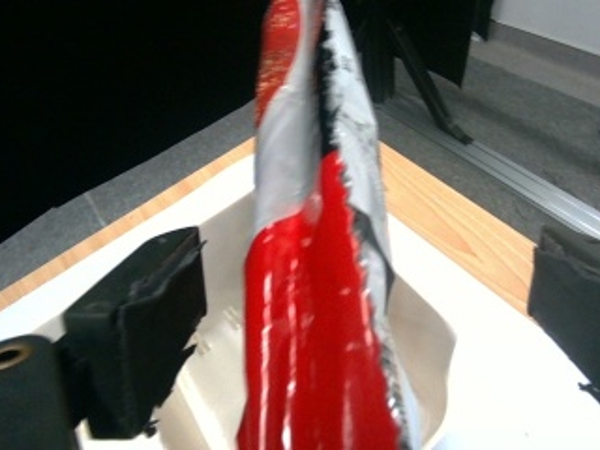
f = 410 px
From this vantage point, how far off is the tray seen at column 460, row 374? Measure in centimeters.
22.4 cm.

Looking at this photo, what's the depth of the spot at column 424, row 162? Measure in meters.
1.185 m.

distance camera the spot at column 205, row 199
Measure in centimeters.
36.2 cm.

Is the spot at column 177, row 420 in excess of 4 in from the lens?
Yes.

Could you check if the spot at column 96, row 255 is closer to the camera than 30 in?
Yes.

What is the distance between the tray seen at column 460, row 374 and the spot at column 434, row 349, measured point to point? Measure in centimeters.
6.3 cm.

